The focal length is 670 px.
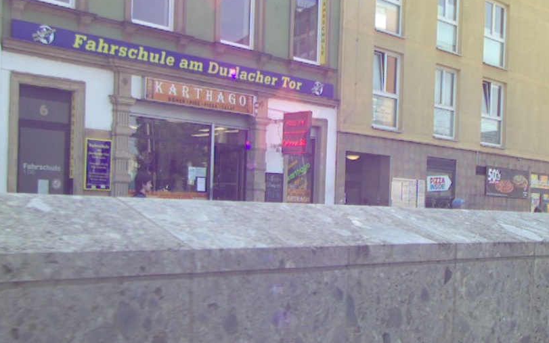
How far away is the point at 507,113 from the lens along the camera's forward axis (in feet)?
79.7

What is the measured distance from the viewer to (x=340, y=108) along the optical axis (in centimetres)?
1844

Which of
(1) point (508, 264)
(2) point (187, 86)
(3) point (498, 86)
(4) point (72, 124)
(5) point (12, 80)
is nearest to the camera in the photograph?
(1) point (508, 264)

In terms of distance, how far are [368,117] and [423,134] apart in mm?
2584

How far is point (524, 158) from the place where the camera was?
25.1 meters

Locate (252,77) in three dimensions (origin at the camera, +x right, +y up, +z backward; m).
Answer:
(-0.52, 2.16, -16.34)

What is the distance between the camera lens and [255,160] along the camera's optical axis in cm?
1648

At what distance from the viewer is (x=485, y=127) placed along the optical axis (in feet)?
77.3

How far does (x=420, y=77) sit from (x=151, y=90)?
955 centimetres

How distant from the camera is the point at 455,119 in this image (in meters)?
22.3

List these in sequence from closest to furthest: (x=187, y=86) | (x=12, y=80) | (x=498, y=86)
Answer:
(x=12, y=80) → (x=187, y=86) → (x=498, y=86)

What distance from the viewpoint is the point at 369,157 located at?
69.0 feet

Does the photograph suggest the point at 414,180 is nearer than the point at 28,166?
No

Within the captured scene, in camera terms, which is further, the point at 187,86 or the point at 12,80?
the point at 187,86

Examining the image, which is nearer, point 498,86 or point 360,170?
point 360,170

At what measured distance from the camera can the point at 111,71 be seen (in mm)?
13998

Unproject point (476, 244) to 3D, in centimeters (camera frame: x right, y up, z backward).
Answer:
(78, -28, -261)

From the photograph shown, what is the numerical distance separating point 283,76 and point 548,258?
14242 millimetres

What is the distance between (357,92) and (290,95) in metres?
2.40

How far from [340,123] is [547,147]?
11527 millimetres

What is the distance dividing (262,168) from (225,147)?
3.79 meters

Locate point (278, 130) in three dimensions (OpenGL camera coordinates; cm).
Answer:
(11, 99, -1706)

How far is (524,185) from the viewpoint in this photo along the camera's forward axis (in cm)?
2507
